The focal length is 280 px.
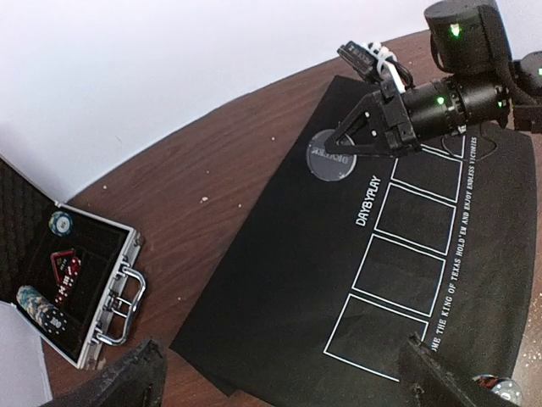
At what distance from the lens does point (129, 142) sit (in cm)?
45.2

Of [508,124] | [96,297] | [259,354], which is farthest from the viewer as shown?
[508,124]

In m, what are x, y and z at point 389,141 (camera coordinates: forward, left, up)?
(0.244, -0.102, 0.065)

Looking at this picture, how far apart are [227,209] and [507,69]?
357 millimetres

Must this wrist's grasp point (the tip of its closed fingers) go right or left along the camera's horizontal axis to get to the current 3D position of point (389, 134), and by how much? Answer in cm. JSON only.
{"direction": "right", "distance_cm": 10.1}

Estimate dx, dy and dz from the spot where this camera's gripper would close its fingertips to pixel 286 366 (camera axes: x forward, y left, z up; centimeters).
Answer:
(16.6, -0.7, -10.4)

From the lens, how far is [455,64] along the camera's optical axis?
0.195m

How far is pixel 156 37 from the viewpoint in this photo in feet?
1.134

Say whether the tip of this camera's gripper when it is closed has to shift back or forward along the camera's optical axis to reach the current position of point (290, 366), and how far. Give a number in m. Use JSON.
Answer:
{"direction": "forward", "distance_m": 0.166}

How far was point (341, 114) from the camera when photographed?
0.411 meters

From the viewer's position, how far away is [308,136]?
0.406 meters

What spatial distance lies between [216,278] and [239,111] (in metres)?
0.294

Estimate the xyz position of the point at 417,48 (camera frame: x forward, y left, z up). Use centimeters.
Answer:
(50.9, -30.5, 36.0)

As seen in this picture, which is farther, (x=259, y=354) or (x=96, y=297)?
(x=96, y=297)

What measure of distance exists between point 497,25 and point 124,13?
439 mm

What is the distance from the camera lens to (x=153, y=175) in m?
0.430

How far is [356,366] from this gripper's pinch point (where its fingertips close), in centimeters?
20.5

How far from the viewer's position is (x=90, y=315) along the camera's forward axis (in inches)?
11.36

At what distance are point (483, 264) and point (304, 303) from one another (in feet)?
0.726

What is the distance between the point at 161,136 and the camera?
47.5cm

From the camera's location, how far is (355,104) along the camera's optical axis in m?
0.416

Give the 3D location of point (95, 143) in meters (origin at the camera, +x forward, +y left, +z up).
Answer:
(0.418, 0.322, 0.119)

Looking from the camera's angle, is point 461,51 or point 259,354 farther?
point 259,354

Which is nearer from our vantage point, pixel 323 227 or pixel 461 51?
pixel 461 51

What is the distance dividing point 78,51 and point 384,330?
0.535m

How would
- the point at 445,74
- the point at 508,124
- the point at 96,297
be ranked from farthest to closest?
the point at 445,74 → the point at 508,124 → the point at 96,297

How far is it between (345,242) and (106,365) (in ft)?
1.135
